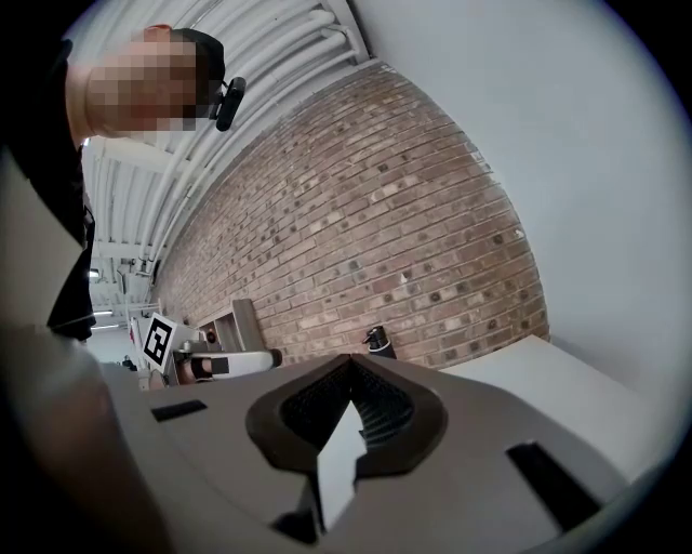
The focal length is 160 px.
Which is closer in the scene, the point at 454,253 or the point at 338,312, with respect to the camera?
the point at 454,253

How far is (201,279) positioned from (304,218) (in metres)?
1.216

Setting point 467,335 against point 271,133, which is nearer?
point 467,335

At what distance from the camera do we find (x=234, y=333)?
0.927m

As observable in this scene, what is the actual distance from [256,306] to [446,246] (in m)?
1.016

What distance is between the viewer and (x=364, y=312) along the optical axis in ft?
2.192

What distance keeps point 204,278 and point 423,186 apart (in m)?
1.693

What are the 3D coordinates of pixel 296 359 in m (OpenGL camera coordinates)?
(-0.289, -0.451, -0.789)

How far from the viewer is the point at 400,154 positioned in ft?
2.012

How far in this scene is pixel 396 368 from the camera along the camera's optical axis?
84mm

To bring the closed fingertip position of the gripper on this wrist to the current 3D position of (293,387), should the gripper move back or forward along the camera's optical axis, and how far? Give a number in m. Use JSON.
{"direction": "back", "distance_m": 0.043}

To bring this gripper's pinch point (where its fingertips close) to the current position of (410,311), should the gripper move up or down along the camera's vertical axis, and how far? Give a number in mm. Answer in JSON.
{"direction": "down", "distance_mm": 88}

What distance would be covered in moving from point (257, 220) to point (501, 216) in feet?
4.003

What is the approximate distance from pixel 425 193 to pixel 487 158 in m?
0.322

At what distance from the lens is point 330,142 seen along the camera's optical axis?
73.4 cm

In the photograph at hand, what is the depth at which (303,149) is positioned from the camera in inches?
31.18

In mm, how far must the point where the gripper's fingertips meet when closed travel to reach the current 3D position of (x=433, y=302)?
569

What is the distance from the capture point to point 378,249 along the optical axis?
649 millimetres

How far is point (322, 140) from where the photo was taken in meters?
0.750

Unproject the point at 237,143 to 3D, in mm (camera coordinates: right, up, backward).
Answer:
(-918, 1056, -953)

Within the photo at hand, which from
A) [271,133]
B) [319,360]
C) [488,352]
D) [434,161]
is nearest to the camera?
[319,360]

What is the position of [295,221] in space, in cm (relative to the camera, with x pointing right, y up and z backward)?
(-28.4, 27.1, -79.2)

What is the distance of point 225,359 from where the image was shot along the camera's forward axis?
0.476 ft

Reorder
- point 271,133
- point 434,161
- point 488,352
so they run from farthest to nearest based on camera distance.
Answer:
point 271,133 > point 434,161 > point 488,352

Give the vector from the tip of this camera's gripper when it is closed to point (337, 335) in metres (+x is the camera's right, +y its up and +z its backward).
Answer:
(-0.054, -0.223, -0.603)

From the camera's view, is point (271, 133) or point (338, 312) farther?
point (271, 133)

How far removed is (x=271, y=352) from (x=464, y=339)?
0.655m
